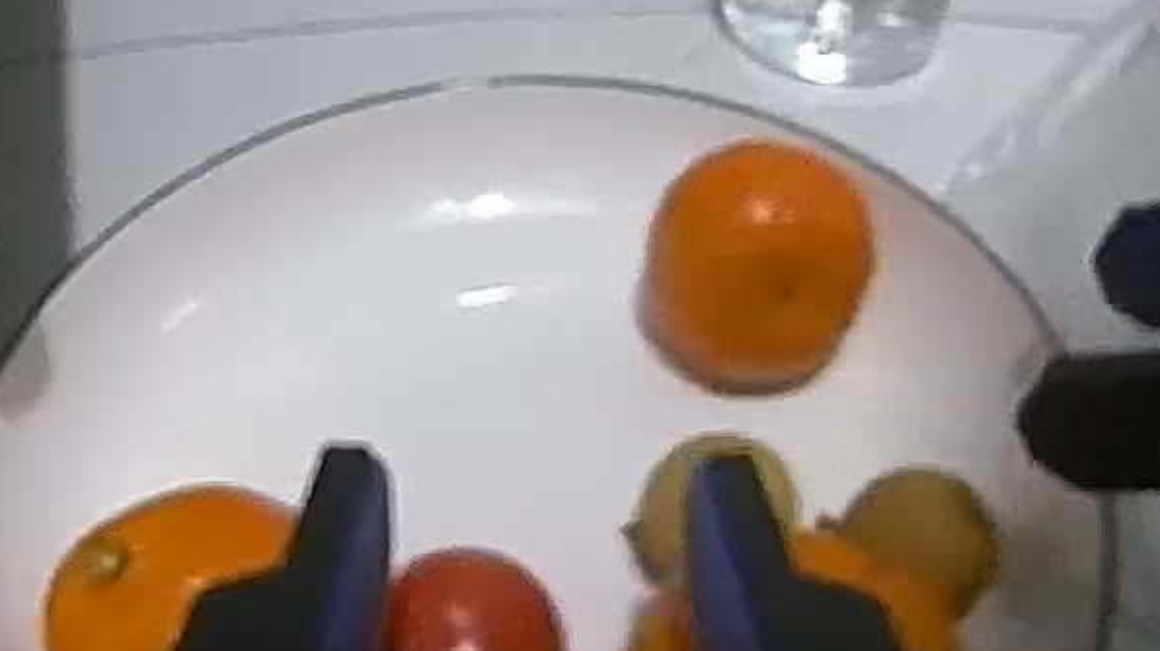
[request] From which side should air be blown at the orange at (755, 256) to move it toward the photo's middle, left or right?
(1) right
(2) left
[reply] (1) right
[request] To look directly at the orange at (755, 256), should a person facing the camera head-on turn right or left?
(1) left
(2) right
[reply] (1) left
